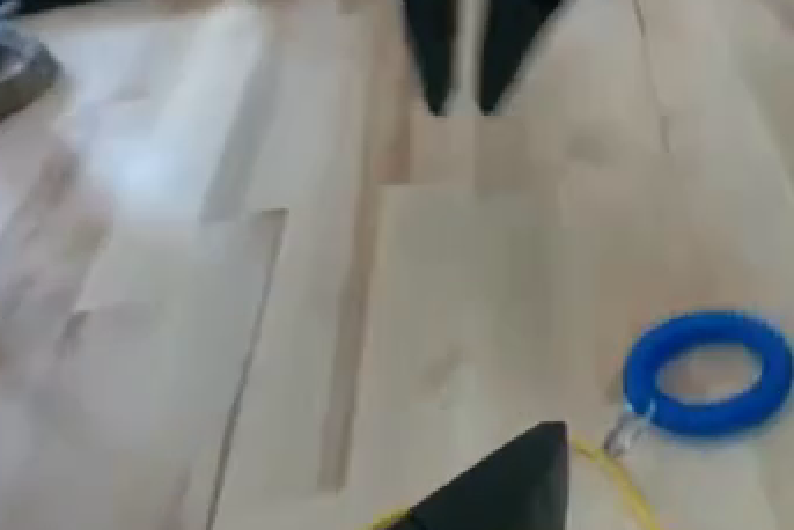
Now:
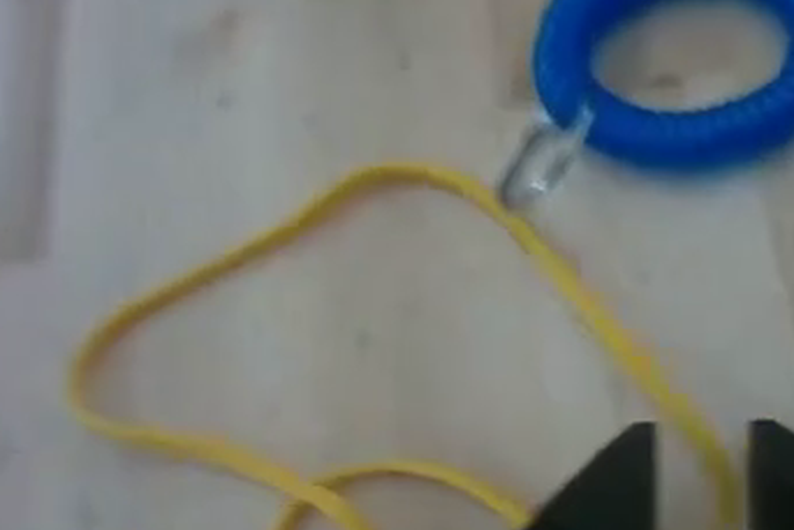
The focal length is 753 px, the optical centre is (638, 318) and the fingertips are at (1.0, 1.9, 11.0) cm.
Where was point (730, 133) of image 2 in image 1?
[732, 414]
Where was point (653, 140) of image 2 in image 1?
[691, 419]
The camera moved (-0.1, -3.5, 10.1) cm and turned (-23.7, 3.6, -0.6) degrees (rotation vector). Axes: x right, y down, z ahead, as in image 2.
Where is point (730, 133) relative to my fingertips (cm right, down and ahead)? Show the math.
In image 1: (732, 414)
Lens distortion: small
Corrected for the turn = (732, 414) rotated by (23.7, -3.6, 0.6) degrees = (687, 97)
Shift in x = 687 − 730 = -43 px
Pixels from centre = 687 − 638 = 49 px
Depth = (focal length × move right − pixels from centre × move ahead) ÷ shift = (753 × (-0.1) − 49 × 10.1) ÷ (-43) = (-75.3 − 494.9) ÷ (-43) = -570.2 ÷ (-43) = 13.3 cm
Right of the camera = (x − centre x) × depth ÷ focal length = (730 − 638) × 13.3 ÷ 753 = 1.6 cm
Down from the camera = (y − centre y) × depth ÷ focal length = (133 − 318) × 13.3 ÷ 753 = -3.3 cm
From the fingertips = (right, down, depth) − fingertips = (1.6, -3.3, 13.3) − (1.0, 1.9, 11.0) = (0.6, -5.2, 2.3) cm
If I closed now, would that point be between the fingertips? no
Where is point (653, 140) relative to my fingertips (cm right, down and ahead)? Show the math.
In image 1: (691, 419)
Lens distortion: small
Corrected for the turn = (691, 419) rotated by (23.7, -3.6, 0.6) degrees = (644, 102)
Shift in y = 102 − 140 = -38 px
Pixels from centre = 102 − 318 = -216 px
Depth = (focal length × move down − pixels from centre × move ahead) ÷ shift = (753 × (-3.5) − (-216) × 10.1) ÷ (-38) = (-2635.5 − (-2181.6)) ÷ (-38) = -453.9 ÷ (-38) = 11.9 cm
Right of the camera = (x − centre x) × depth ÷ focal length = (653 − 638) × 11.9 ÷ 753 = 0.2 cm
Down from the camera = (y − centre y) × depth ÷ focal length = (140 − 318) × 11.9 ÷ 753 = -2.8 cm
From the fingertips = (right, down, depth) − fingertips = (0.2, -2.8, 11.9) − (1.0, 1.9, 11.0) = (-0.8, -4.7, 0.9) cm
If I closed now, would that point be between the fingertips? no
